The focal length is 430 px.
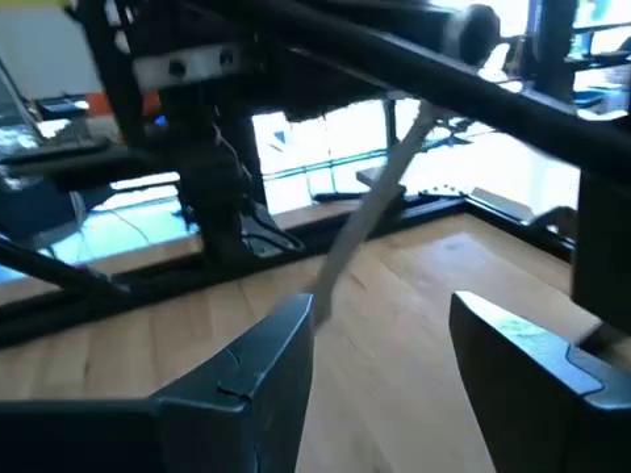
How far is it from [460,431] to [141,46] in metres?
0.312

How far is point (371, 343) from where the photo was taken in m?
0.411

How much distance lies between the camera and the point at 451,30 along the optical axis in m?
0.140

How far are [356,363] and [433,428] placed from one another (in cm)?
9.5

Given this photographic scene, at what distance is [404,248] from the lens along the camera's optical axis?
0.576 m

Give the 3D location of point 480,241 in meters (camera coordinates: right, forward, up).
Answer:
(0.226, 0.566, -0.006)

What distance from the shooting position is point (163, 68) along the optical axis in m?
0.160

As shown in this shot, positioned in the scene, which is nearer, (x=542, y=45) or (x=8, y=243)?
(x=8, y=243)

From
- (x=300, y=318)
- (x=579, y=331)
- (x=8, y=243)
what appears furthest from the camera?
(x=8, y=243)

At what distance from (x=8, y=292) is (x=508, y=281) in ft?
2.119

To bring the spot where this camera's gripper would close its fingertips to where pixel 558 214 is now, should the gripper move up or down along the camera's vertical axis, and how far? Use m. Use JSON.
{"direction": "up", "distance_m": 0.047}

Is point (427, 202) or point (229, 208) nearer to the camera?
point (229, 208)

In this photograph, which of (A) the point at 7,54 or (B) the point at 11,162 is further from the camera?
(A) the point at 7,54

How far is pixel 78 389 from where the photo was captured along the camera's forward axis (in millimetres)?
414

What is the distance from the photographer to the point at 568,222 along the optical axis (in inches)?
20.61

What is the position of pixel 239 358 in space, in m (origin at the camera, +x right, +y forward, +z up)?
(-0.012, 0.071, -0.020)

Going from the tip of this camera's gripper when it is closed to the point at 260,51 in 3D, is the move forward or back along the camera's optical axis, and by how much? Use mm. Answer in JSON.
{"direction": "forward", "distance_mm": 56}

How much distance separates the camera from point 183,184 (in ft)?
1.618

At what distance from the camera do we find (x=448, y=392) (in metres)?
0.343

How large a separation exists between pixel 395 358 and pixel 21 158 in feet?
2.425

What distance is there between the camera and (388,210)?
25.79 inches

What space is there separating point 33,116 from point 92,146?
179.8 cm

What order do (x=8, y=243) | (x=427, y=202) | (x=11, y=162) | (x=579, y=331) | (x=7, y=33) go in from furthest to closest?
(x=7, y=33)
(x=11, y=162)
(x=427, y=202)
(x=8, y=243)
(x=579, y=331)

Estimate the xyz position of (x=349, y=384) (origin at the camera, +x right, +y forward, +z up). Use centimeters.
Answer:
(3.0, 36.8, -12.8)

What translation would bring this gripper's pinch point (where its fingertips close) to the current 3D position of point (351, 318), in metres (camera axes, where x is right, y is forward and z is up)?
(0.021, 0.344, -0.069)

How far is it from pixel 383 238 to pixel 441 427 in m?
0.332

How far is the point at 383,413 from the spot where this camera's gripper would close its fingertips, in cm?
26.0
